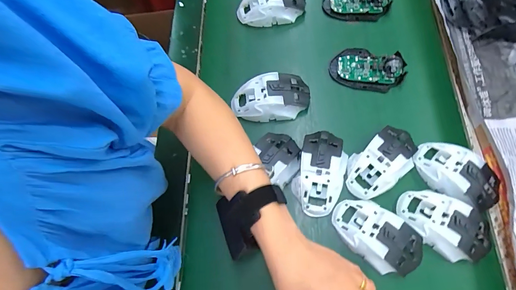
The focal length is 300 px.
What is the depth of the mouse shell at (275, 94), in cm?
45.0
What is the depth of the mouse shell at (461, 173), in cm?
40.4
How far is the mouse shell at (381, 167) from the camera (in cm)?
40.6
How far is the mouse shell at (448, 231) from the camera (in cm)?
37.6
